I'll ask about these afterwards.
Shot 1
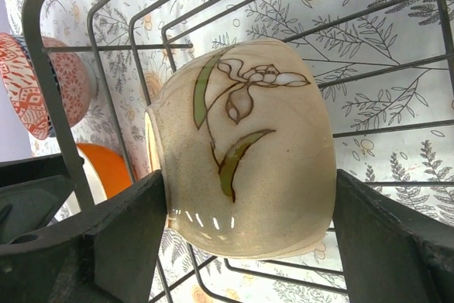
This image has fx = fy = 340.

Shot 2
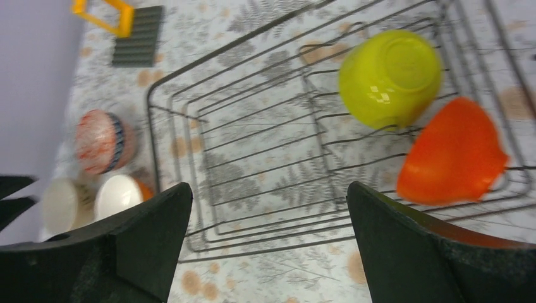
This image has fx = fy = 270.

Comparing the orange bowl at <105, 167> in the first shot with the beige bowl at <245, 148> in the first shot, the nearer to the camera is the beige bowl.
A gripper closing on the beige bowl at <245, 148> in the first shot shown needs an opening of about 6.9 cm.
